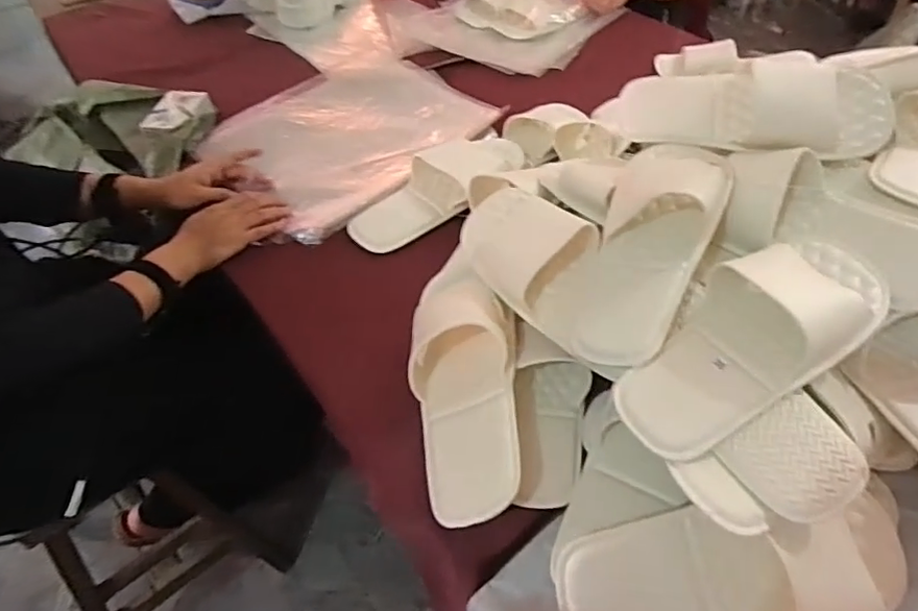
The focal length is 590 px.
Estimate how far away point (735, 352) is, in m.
0.46
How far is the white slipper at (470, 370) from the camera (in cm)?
59.7
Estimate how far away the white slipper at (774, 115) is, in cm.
64.7
